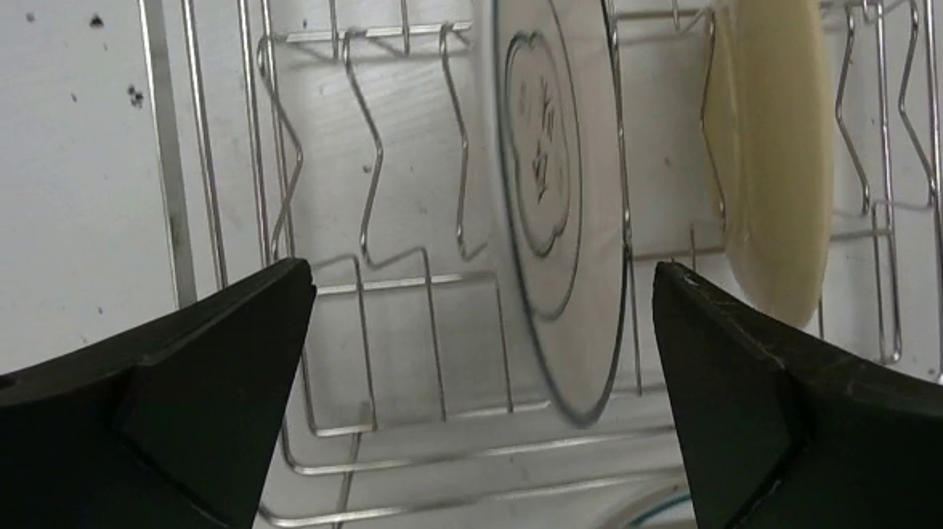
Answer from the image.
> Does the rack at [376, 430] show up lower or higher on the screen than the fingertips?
The rack at [376, 430] is lower in the picture.
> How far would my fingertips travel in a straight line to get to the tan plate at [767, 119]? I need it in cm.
That's about 9.5 cm.
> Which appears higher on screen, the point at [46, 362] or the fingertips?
The fingertips are higher in the picture.
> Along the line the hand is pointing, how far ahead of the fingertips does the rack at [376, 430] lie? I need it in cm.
About 2.4 cm, forward only.
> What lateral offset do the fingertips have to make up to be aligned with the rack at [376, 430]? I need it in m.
For the rack at [376, 430]: 0.054 m left.
